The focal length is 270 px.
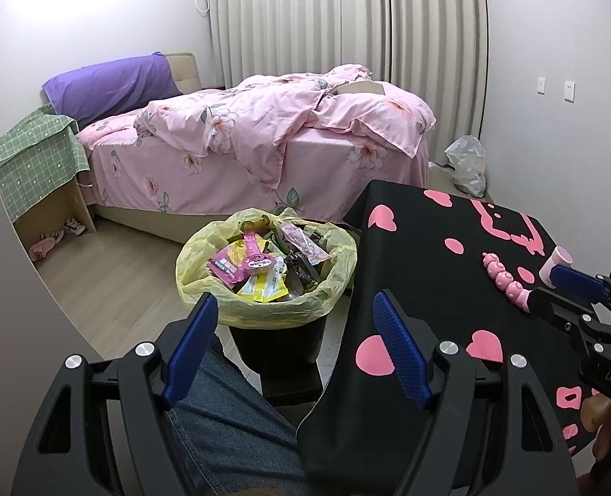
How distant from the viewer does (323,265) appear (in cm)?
41.2

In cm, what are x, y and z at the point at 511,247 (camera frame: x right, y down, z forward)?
(43.0, 0.8, 43.2)

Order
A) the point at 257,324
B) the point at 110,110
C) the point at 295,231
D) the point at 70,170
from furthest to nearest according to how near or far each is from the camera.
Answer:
the point at 110,110, the point at 70,170, the point at 295,231, the point at 257,324

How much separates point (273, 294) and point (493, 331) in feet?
1.03

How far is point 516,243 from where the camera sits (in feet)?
1.46

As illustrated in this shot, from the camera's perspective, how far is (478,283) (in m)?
0.35

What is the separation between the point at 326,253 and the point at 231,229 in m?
0.17

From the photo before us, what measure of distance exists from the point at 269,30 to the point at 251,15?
0.28m

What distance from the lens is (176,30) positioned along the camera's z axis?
5.464 ft

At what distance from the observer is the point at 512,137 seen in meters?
1.23

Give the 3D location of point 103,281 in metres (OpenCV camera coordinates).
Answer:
(-0.961, 0.181, 0.995)

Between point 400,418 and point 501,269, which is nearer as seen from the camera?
point 400,418

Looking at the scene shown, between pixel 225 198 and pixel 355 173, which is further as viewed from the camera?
pixel 225 198

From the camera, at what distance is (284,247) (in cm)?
46.3

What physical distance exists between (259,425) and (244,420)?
0.02m

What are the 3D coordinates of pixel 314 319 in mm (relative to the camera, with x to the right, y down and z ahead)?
(12, 95, 345)

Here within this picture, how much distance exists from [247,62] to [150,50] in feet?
3.30

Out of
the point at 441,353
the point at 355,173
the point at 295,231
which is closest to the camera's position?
the point at 441,353

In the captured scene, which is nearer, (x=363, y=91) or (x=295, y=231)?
(x=295, y=231)

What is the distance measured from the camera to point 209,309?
0.11 m

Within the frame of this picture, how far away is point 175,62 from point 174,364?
2.65m

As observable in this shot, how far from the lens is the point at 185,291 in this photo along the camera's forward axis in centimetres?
35.6

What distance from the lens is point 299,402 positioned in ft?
1.79
